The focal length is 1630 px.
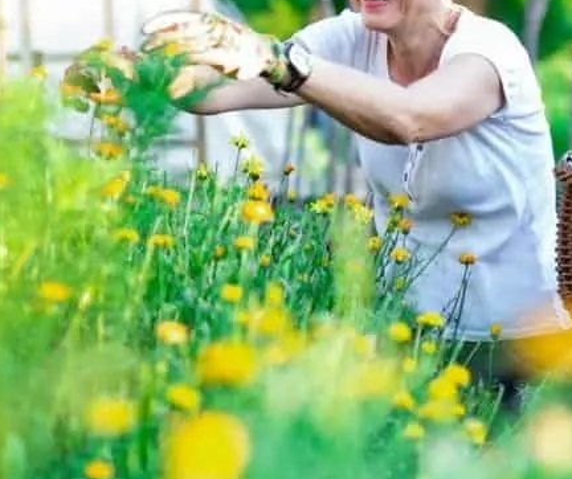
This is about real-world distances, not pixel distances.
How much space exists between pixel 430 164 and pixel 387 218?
0.18 metres

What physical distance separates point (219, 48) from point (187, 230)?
21.3 inches

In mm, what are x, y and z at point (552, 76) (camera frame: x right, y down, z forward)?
(3438, -2104, 20758)

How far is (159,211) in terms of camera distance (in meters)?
2.62

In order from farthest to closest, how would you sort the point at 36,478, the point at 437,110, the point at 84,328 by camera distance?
the point at 437,110
the point at 84,328
the point at 36,478

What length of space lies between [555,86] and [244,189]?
1702 cm

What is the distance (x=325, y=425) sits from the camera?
1556 millimetres

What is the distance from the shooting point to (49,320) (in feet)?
6.11

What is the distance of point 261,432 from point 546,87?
57.1 feet

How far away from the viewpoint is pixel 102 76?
88.8 inches

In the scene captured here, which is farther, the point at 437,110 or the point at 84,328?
the point at 437,110

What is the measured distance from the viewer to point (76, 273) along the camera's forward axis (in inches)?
76.1

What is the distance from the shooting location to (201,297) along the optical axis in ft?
7.55

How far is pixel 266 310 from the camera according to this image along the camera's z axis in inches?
75.4

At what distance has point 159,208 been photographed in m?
2.63

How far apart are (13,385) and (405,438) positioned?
0.43m

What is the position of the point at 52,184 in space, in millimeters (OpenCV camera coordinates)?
(-275, -65, 1936)

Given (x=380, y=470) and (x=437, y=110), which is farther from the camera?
(x=437, y=110)

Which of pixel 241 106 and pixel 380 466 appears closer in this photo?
pixel 380 466

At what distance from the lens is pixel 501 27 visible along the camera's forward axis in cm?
273

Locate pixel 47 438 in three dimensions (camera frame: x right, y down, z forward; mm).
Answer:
(-239, 199, 1666)

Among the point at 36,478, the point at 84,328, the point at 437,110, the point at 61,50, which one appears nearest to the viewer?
the point at 36,478

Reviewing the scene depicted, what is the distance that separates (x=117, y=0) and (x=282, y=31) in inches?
478
